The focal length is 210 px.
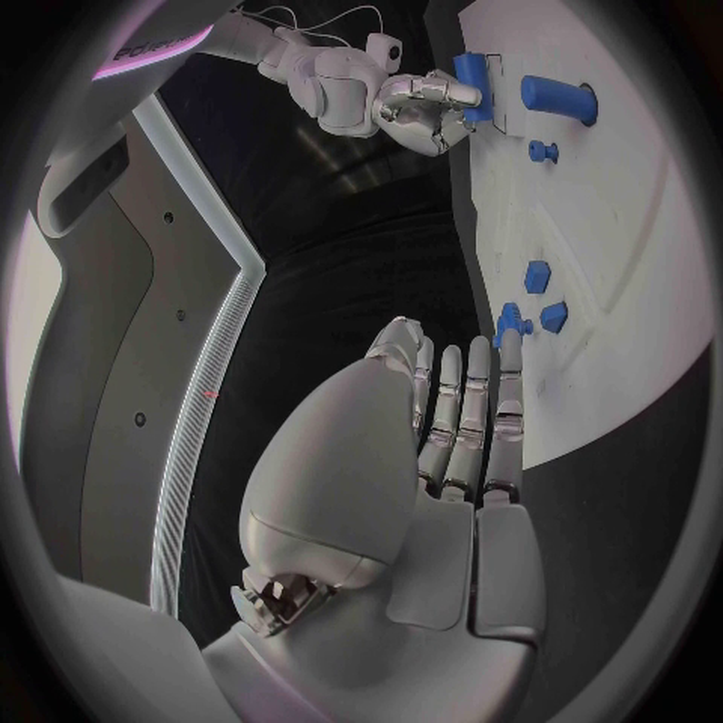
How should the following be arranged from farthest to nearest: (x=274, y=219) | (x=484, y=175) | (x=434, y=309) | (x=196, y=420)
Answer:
1. (x=274, y=219)
2. (x=196, y=420)
3. (x=434, y=309)
4. (x=484, y=175)

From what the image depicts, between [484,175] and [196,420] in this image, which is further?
[196,420]

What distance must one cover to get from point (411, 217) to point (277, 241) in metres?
1.152

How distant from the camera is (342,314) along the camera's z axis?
1.088m

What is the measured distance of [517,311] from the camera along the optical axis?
204 millimetres

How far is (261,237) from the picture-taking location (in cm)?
157.7

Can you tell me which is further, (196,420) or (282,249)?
(282,249)

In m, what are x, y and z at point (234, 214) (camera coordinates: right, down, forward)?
(-1.082, -0.998, 1.346)

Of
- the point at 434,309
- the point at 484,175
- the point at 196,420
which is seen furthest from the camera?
the point at 196,420

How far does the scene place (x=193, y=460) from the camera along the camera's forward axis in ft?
3.338

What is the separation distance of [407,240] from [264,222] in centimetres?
119.0

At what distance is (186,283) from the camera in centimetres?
106.5

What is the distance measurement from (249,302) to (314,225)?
30.63 inches

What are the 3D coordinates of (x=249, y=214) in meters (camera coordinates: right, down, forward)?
(-0.952, -0.993, 1.385)

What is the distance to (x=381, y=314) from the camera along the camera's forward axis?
0.975 meters

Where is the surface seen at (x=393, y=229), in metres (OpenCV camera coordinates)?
(0.200, -0.705, 1.234)

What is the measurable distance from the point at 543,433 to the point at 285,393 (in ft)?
3.465

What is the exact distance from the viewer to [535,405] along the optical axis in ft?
0.571

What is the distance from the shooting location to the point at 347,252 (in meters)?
1.330

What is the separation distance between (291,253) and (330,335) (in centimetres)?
105.4

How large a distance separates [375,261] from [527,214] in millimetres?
1090

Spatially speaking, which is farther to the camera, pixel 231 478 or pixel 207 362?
pixel 207 362

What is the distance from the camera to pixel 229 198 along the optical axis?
1.248 m
